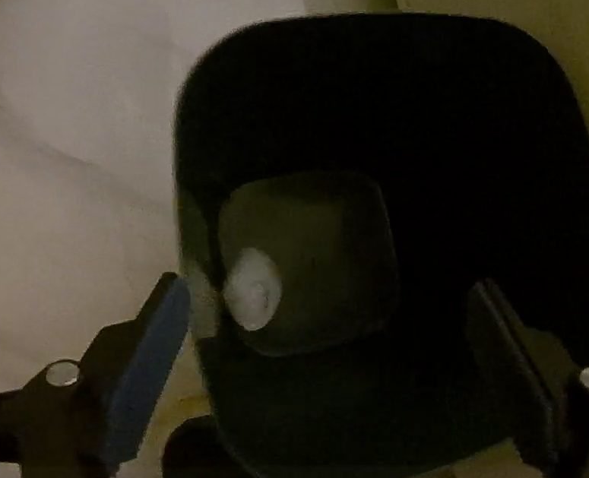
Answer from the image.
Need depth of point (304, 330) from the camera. approximately 44.0cm
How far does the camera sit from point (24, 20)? approximately 44.2cm
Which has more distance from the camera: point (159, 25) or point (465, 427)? point (159, 25)
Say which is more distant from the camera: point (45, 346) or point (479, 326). point (45, 346)
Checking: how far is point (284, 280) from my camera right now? approximately 44.1cm
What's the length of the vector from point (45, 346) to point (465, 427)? approximately 40.7cm
